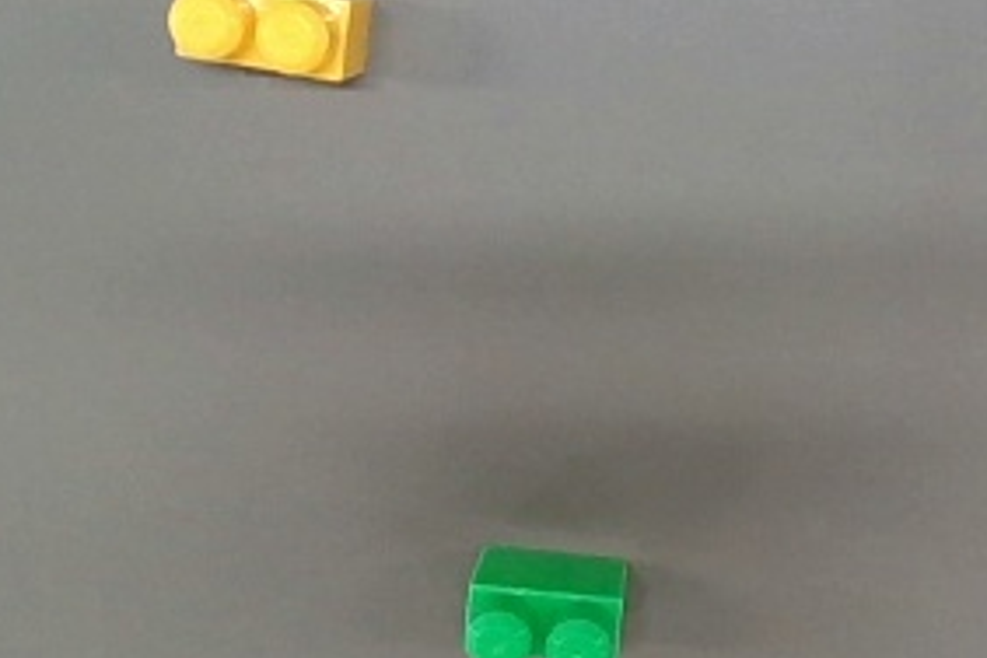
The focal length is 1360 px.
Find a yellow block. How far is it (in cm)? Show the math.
Position in the image: (264, 26)
Endpoints: (169, 14), (366, 42)
Size in the image = √((366 − 169)² + (42 − 14)²) = 199 px
Physical size ≈ 7.1 cm
Depth = focal length × physical size ÷ size in the image = 1360 × 7.1 ÷ 199 = 48.5 cm
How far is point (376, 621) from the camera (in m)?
0.596
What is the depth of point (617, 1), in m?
0.537
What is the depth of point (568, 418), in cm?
57.5
